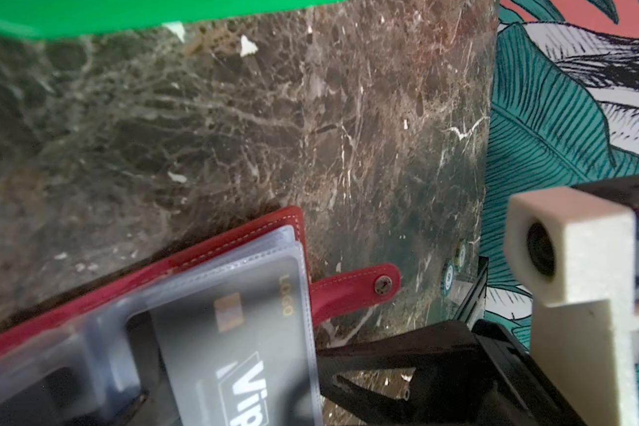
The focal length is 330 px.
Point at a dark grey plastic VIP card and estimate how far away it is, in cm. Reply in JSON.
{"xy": [233, 332], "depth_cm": 10.8}
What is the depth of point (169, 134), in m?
0.097
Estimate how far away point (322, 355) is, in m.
0.149
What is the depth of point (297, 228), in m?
0.137
